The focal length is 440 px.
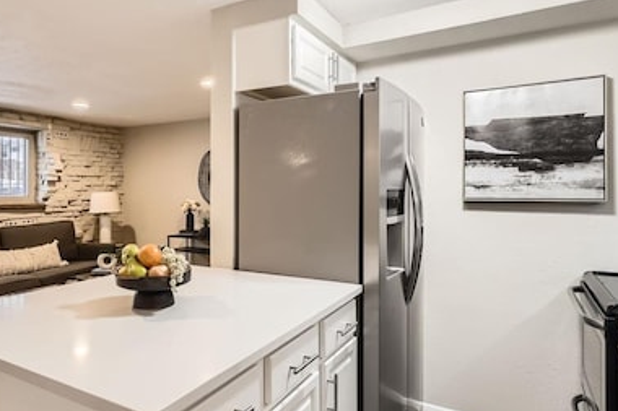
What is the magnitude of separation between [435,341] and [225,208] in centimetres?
148

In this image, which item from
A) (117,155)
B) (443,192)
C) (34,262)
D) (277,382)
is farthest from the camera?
(117,155)

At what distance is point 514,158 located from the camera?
251 centimetres

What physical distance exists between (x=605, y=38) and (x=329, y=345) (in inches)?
79.6

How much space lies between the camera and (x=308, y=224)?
6.81 feet

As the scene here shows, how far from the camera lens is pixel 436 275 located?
2735 millimetres

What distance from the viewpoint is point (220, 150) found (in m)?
2.31

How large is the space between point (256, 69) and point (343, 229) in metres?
0.93

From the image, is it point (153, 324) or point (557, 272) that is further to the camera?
point (557, 272)

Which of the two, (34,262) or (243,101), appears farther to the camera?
(34,262)

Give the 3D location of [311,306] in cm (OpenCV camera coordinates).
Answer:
(0, 36, 162)

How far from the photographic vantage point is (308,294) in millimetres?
1781

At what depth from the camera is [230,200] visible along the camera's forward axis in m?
2.28

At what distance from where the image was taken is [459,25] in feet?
7.69

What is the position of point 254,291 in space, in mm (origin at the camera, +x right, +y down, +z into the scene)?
(-236, 356, 1821)

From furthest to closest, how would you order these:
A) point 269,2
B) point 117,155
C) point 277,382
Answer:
1. point 117,155
2. point 269,2
3. point 277,382

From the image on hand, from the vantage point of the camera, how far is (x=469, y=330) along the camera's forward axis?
8.74ft

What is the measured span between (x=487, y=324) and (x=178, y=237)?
3975 millimetres

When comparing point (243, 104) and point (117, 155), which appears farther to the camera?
point (117, 155)

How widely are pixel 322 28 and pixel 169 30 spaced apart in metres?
0.93

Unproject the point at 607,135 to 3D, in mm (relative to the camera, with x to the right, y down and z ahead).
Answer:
(1406, -338, 2350)

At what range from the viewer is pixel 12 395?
108 cm

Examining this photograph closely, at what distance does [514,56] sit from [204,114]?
12.5ft
